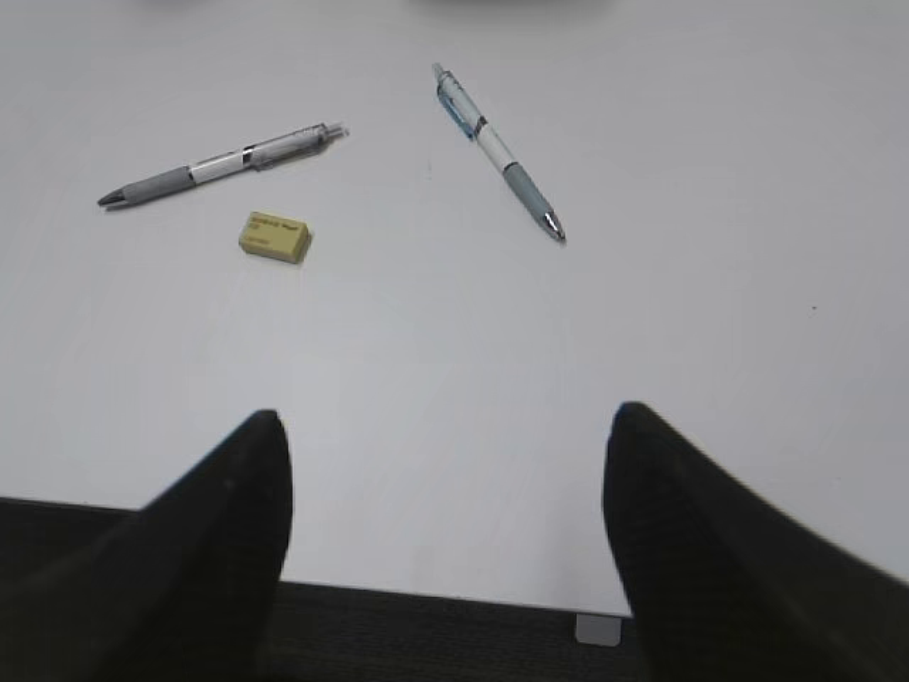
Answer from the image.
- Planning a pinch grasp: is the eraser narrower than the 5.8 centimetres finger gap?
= Yep
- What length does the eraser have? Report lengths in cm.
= 3.7
